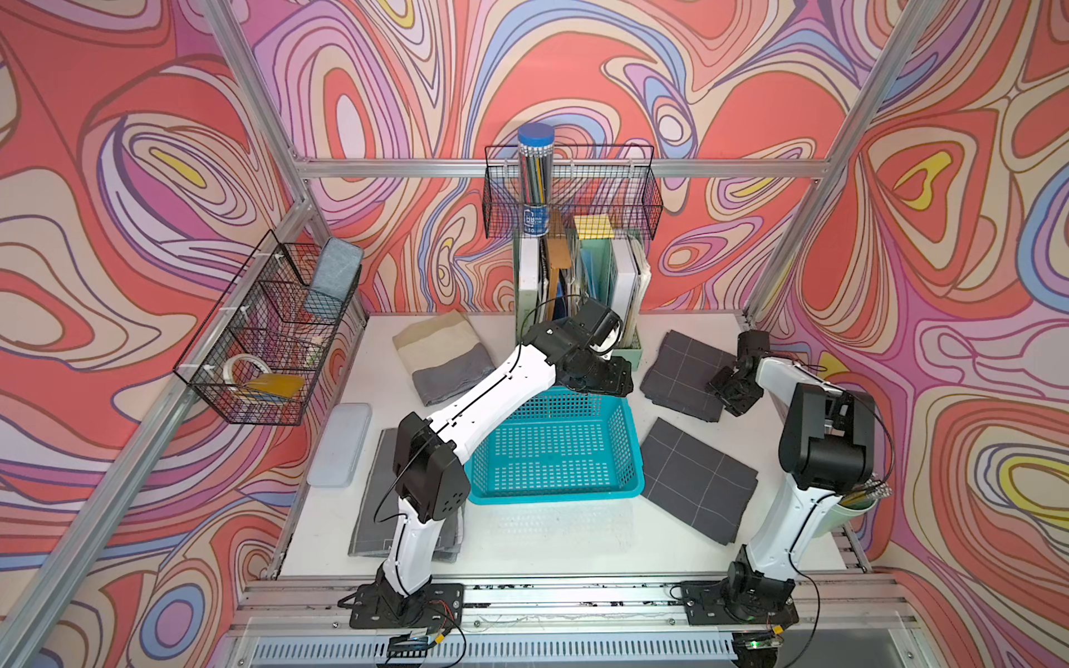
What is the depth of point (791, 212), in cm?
102.1
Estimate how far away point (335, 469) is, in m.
0.901
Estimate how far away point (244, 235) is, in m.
0.778
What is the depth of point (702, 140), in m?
0.892
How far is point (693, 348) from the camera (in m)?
1.130
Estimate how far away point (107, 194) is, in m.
0.528
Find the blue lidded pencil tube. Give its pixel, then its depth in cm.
(535, 138), 73.3 cm
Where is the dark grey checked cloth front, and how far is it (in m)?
(706, 489), 0.884 m
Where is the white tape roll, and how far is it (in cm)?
(229, 372), 66.9 cm
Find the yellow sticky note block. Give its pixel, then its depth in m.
(587, 226), 0.931 m
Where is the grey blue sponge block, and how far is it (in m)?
(338, 264), 0.822 m
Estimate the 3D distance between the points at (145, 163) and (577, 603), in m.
0.990
